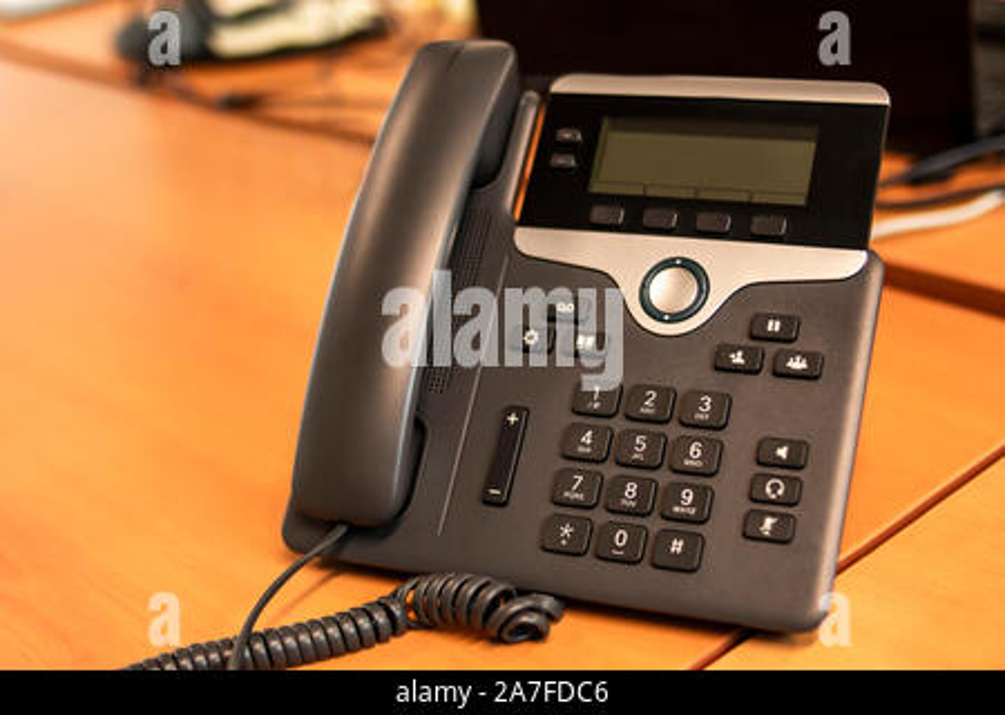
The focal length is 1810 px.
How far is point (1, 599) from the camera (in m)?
0.683
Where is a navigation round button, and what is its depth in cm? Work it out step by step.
Position in the image: (673, 289)
Edge pixels: (644, 307), (704, 271)
Apparent span = sqrt((704 - 644)**2 + (307 - 271)**2) = 70 px
Actual span ~ 2.6 cm
Distance = focal length * actual span / apparent span = 1810 * 2.6 / 70 = 67.2 cm
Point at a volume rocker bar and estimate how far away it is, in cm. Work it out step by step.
Position in the image: (505, 456)
Edge pixels: (492, 503), (519, 407)
Apparent span = sqrt((519 - 492)**2 + (503 - 407)**2) = 100 px
Actual span ~ 3.6 cm
Distance = focal length * actual span / apparent span = 1810 * 3.6 / 100 = 65.2 cm
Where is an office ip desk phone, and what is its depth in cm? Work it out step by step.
Position in the image: (579, 418)
Edge pixels: (264, 666), (854, 83)
Apparent span = sqrt((854 - 264)**2 + (666 - 83)**2) = 829 px
Actual span ~ 30.5 cm
Distance = focal length * actual span / apparent span = 1810 * 30.5 / 829 = 66.6 cm
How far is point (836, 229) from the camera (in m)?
0.665
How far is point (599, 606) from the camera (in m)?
0.642
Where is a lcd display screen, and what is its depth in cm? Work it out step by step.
Position in the image: (704, 159)
Edge pixels: (597, 157), (811, 164)
Apparent span = sqrt((811 - 597)**2 + (164 - 157)**2) = 214 px
Actual span ~ 8.2 cm
Distance = focal length * actual span / apparent span = 1810 * 8.2 / 214 = 69.4 cm
